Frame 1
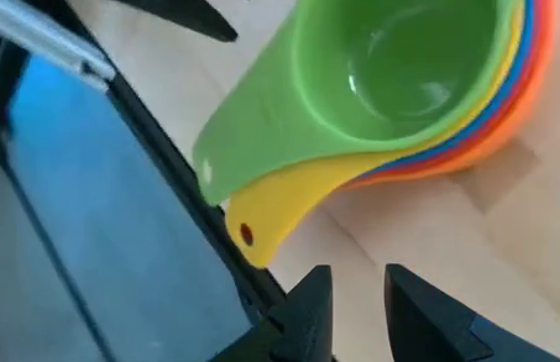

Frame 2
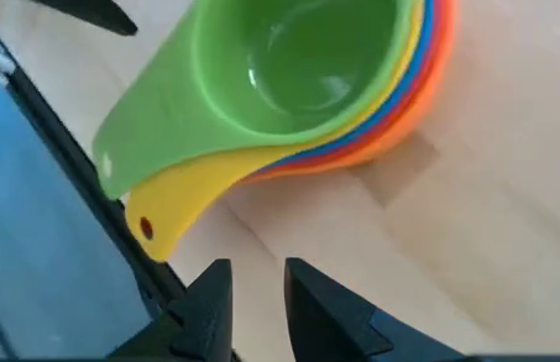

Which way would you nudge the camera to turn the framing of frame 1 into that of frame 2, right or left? right
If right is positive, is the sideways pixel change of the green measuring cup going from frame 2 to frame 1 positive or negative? positive
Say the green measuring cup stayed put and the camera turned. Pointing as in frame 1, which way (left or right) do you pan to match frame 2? right
